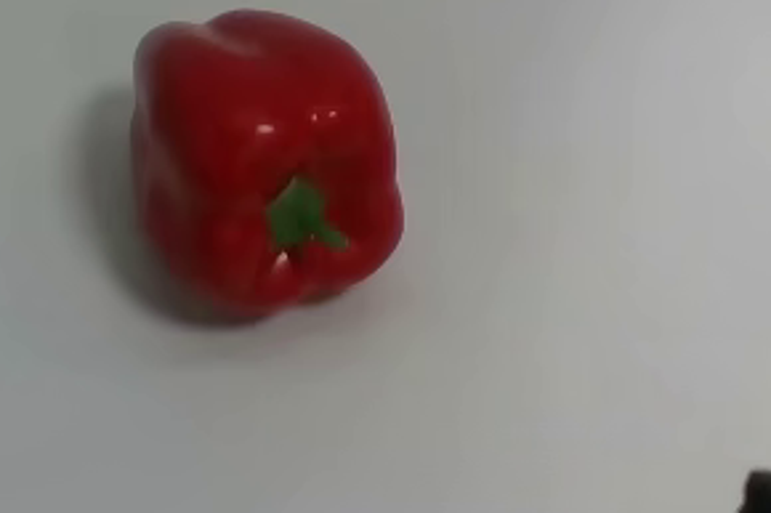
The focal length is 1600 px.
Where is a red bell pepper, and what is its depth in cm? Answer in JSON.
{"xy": [269, 198], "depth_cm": 43.7}
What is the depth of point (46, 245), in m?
0.483
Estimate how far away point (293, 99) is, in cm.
43.6
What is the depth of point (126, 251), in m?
0.481
